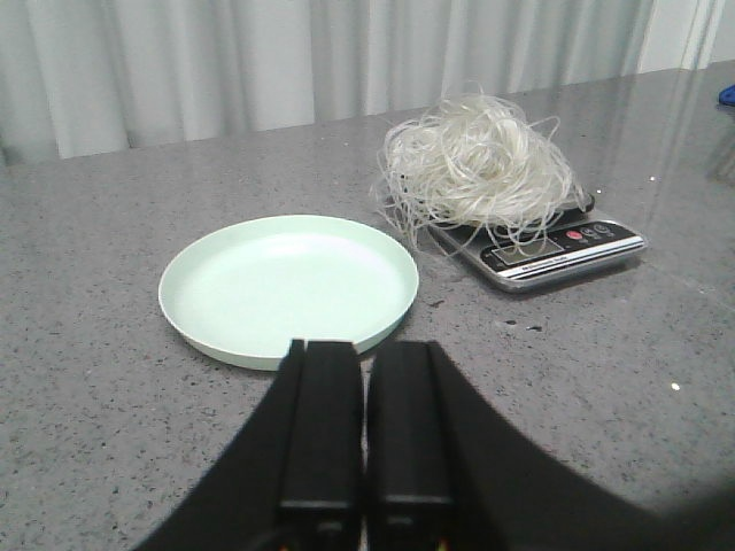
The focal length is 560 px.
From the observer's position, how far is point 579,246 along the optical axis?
1.464ft

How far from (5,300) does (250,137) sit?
38.9 centimetres

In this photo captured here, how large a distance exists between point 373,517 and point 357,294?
34.0 cm

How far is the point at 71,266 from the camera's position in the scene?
1.518 feet

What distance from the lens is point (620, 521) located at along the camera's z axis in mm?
63

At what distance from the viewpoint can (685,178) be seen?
0.597 m

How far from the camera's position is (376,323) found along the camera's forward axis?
1.270 ft

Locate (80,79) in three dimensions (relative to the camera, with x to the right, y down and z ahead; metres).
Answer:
(-0.331, -0.196, 0.654)

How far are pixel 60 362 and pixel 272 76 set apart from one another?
503 millimetres

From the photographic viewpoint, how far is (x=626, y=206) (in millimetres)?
540

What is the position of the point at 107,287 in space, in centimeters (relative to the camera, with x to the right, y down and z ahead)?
(-20.0, 2.9, 43.5)

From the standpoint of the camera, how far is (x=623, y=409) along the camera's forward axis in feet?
1.069

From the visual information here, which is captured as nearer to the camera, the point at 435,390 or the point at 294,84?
the point at 435,390

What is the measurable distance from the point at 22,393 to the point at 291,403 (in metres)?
0.318

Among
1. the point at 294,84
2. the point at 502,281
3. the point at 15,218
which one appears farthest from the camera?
the point at 294,84

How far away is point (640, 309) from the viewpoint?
1.321ft

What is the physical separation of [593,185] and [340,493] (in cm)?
57.1

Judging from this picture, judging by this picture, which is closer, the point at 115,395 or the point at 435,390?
the point at 435,390

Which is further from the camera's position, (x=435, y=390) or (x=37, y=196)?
(x=37, y=196)

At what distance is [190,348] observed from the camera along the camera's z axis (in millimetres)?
370

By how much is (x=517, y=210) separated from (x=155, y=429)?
29.4 cm

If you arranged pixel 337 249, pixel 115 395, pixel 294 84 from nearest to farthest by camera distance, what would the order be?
pixel 115 395 → pixel 337 249 → pixel 294 84

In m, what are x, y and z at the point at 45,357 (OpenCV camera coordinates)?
(-0.207, 0.069, 0.364)
